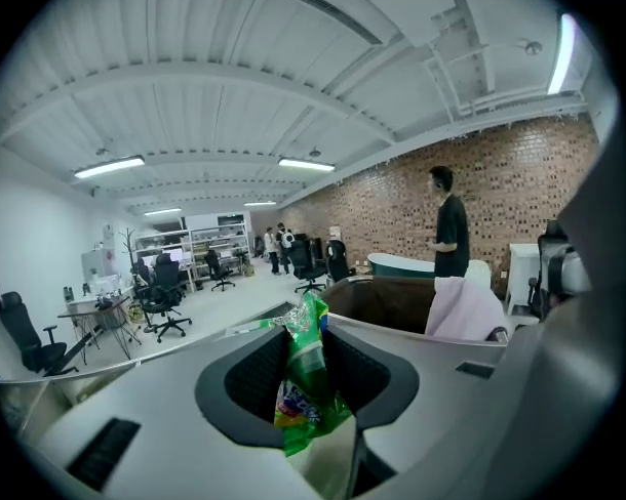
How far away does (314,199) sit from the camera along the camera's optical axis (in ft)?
17.287

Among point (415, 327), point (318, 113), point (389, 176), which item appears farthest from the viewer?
point (389, 176)

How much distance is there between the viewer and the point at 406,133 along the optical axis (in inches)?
100.73

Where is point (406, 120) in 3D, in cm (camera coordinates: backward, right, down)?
(-218.1, 181.1, -246.8)

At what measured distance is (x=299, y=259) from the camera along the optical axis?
120.82 inches

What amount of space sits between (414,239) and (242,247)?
4.866 m

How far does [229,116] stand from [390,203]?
3.509 meters

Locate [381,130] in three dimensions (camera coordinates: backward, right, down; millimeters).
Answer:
(-2419, 1331, -2300)

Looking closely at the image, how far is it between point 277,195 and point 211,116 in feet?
12.977

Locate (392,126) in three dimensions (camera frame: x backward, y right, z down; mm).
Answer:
(-2450, 1626, -2495)

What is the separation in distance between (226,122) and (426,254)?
168.88 inches

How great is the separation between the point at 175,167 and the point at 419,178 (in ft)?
16.482

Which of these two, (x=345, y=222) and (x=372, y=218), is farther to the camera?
(x=345, y=222)

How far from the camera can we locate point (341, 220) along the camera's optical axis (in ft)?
14.861

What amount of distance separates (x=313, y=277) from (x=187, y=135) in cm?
325.6

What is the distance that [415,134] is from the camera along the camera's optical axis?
2438 millimetres

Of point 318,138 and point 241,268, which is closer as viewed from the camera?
point 318,138

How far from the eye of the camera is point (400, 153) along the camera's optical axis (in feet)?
9.282

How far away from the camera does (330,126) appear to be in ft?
7.530

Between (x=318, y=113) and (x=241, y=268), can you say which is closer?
(x=318, y=113)

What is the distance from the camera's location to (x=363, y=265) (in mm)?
4163

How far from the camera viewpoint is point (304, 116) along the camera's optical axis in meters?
1.931

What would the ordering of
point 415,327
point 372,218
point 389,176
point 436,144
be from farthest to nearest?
1. point 372,218
2. point 389,176
3. point 436,144
4. point 415,327
